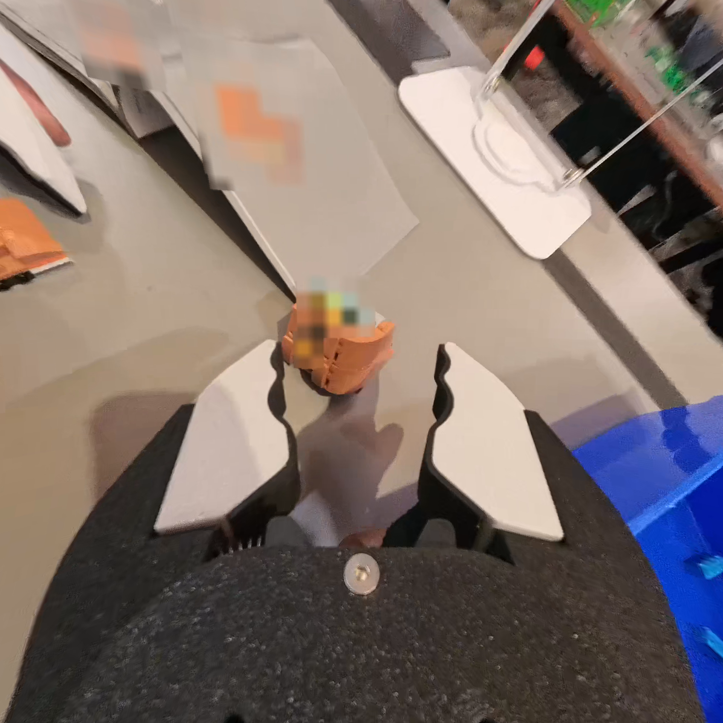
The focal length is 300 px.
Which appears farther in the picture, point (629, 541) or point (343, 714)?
point (629, 541)

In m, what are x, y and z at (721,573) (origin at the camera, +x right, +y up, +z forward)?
(0.297, -0.175, 0.250)

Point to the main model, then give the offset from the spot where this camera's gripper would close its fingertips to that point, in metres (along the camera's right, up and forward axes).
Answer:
(340, 356), offset (-0.010, -0.005, 0.011)

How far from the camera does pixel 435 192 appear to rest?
0.275m

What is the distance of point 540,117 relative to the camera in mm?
2257

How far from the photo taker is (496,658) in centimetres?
4.2

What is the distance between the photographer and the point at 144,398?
0.149m

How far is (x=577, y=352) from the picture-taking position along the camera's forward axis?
0.914 ft

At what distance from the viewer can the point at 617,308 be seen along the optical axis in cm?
32.4

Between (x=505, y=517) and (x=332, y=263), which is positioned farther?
(x=332, y=263)

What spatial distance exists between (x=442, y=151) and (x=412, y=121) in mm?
42

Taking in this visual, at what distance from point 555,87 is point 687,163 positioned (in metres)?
2.254

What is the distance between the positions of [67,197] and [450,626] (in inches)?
8.67

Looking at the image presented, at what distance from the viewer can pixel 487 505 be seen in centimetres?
6.5

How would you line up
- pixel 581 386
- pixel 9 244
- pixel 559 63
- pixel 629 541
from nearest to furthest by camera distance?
pixel 629 541
pixel 9 244
pixel 581 386
pixel 559 63

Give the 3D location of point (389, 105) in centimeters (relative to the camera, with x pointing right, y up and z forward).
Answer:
(2.6, 24.3, 28.8)

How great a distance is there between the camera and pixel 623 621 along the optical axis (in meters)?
0.049

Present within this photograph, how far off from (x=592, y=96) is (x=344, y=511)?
177.1 centimetres
